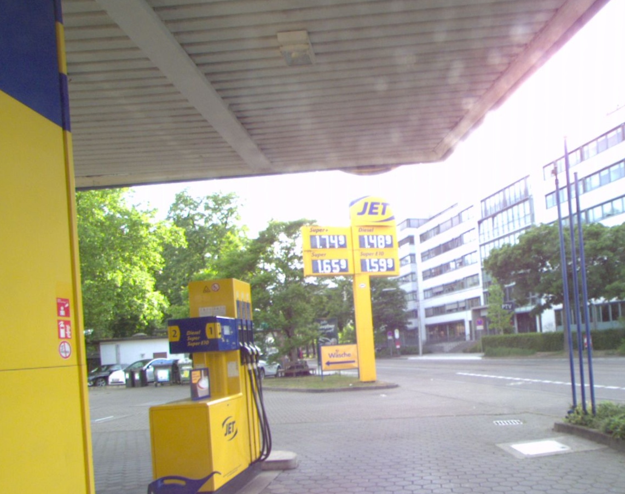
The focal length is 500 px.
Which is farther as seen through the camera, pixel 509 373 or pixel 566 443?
pixel 509 373

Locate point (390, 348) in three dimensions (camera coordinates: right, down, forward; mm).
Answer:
(12546, 15739, 75899)

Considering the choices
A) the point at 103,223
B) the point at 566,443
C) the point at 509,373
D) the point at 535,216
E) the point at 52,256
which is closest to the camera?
the point at 52,256

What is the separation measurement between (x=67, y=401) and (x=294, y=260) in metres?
28.1

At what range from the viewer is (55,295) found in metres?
2.96

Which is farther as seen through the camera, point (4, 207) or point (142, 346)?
point (142, 346)

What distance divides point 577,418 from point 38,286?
760 cm

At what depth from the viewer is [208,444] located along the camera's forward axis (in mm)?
4720

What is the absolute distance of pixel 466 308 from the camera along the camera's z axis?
70.7 metres

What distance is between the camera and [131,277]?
39.7 m

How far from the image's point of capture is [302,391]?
752 inches

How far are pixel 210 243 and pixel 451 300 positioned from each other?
114ft

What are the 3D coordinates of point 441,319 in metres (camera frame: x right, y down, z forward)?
(20.54, 11.08, 75.25)

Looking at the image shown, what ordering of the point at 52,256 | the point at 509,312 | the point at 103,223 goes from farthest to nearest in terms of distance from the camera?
1. the point at 509,312
2. the point at 103,223
3. the point at 52,256

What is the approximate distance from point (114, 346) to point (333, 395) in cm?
2477

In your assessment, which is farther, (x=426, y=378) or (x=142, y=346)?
(x=142, y=346)

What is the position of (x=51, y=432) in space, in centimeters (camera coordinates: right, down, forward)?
(-130, 96, 270)

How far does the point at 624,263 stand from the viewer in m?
27.6

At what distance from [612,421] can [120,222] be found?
38.5m

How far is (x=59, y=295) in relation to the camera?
2.96m

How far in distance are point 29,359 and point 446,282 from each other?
2939 inches

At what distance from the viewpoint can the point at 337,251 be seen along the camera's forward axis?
20965mm

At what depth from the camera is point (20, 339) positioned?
266 centimetres
